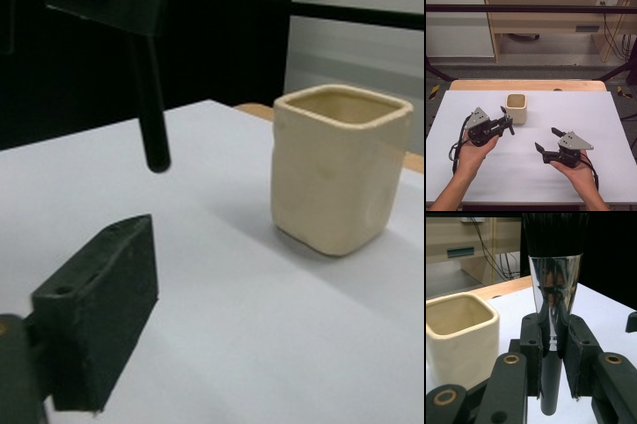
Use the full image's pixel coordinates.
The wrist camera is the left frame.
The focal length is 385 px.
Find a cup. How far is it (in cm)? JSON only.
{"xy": [339, 168], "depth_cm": 24.5}
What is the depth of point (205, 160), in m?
0.440
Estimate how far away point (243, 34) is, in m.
1.369
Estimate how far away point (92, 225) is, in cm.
32.2
